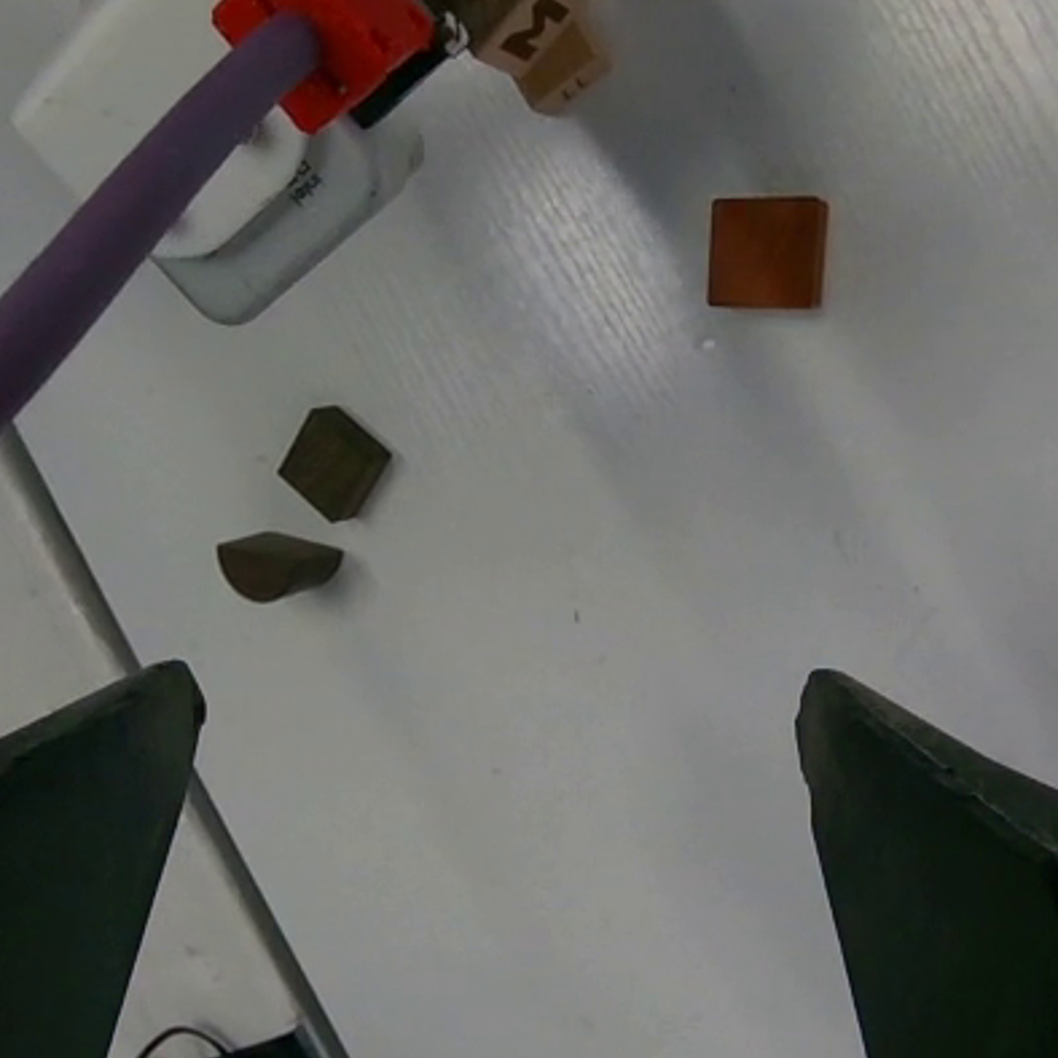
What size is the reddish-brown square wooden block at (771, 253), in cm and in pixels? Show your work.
Actual size ≈ 3.1 cm
Edge pixels: (713, 251), (825, 255)
Size in pixels = sqrt((825 - 713)^2 + (255 - 251)^2) = 112 px
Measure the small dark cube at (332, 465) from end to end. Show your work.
Actual size ≈ 3.3 cm
Edge pixels: (304, 498), (364, 430)
Size in pixels = sqrt((364 - 304)^2 + (498 - 430)^2) = 91 px
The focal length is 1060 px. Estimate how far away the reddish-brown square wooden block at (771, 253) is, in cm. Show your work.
Depth = focal length * actual size / size in pixels = 1060 * 3.1 / 112 = 29.3 cm
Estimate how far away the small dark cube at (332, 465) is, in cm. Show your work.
Depth = focal length * actual size / size in pixels = 1060 * 3.3 / 91 = 38.4 cm
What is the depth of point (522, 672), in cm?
36.8
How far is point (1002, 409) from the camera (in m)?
0.286
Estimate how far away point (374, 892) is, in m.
0.419
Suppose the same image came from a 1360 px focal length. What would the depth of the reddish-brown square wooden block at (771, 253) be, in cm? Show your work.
Depth = focal length * actual size / size in pixels = 1360 * 3.1 / 112 = 37.6 cm
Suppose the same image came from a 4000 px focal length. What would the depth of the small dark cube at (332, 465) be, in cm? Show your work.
Depth = focal length * actual size / size in pixels = 4000 * 3.3 / 91 = 145.1 cm
